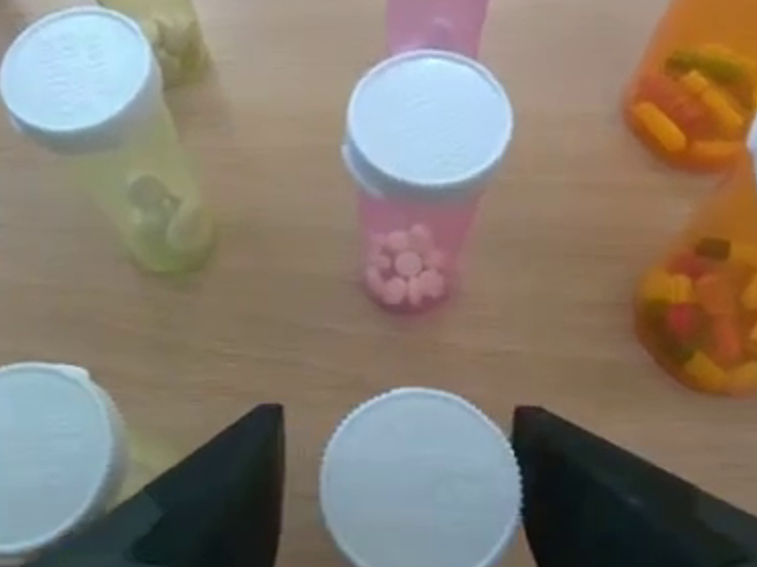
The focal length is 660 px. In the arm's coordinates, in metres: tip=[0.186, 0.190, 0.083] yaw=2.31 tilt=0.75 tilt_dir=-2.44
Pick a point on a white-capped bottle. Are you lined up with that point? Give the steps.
White-capped bottle: at (419, 488)
Where the gripper would land if lowered vertically: (401, 434)
Gap right in the picture: about 0.000 m
Gap up in the picture: about -0.011 m
Picture right, in the arm's axes = (cos(yaw), sin(yaw)) = (cos(2.31), sin(2.31)) = (-0.674, 0.739)
Picture up, in the arm's axes = (-sin(yaw), cos(yaw)) = (-0.739, -0.674)
Move = gap right * picture right + gap up * picture up = 0.000 * (-0.674, 0.739) + (-0.011) * (-0.739, -0.674) = (0.008, 0.007) m
New position = tip + move = (0.186, 0.190) + (0.008, 0.007) = (0.194, 0.197) m
Distance to move = sqrt(0.008^2 + 0.007^2) = 0.011 m
Lined up (within 0.02 m)? 0.011 < 0.02, so yes
